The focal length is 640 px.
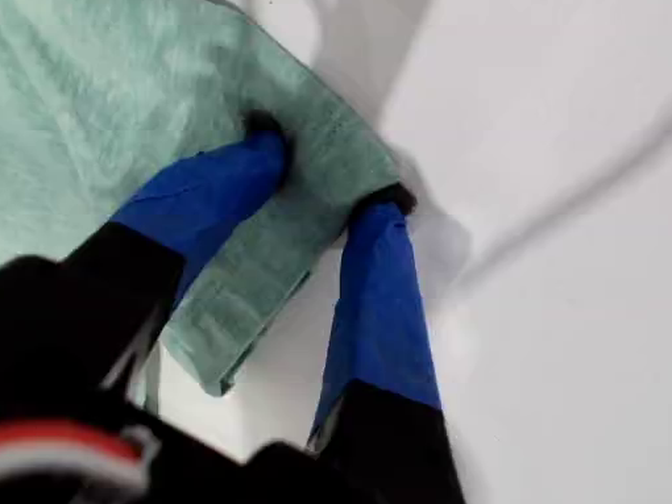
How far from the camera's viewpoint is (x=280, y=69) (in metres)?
0.17

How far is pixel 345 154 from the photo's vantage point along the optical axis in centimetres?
16.5

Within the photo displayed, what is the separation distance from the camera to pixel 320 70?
0.17 metres

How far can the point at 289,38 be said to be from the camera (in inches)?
6.71

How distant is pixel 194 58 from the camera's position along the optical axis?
0.18 meters

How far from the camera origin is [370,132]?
167 millimetres
